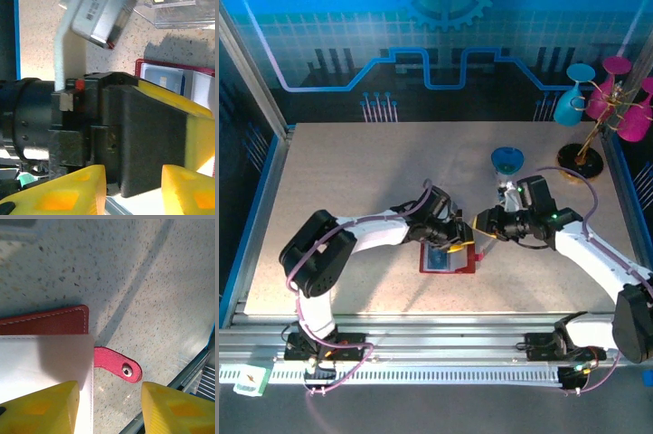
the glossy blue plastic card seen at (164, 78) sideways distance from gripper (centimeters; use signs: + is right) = +3
